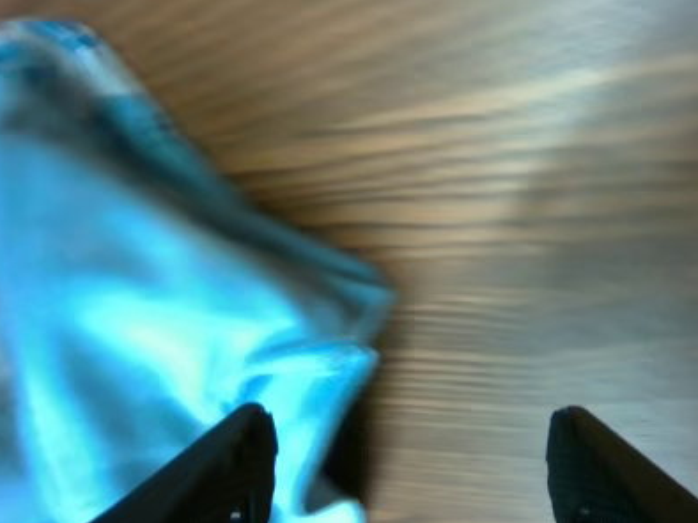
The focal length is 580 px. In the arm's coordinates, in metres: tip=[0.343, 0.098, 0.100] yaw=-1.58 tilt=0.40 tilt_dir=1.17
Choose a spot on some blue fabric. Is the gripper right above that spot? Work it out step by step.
Blue fabric: pixel (172, 312)
Going straight down, the gripper lands at: (529, 247)
Offset right in the image: about -0.103 m
Offset up in the image: about -0.019 m
Image right, in the arm's axes = (cos(yaw), sin(yaw)) = (cos(-1.58), sin(-1.58)) = (-0.009, -1.000)
Image up, in the arm's axes = (-sin(yaw), cos(yaw)) = (1.000, -0.009)
Move = offset right * image right + offset up * image up = -0.103 * (-0.009, -1.000) + (-0.019) * (1.000, -0.009) = (-0.018, 0.103) m
Goal = tip + move = (0.343, 0.098) + (-0.018, 0.103) = (0.325, 0.201) m
Length of the move = sqrt((-0.018)^2 + 0.103^2) = 0.105 m
Lined up (within 0.02 m)? 0.105 >= 0.02, so no
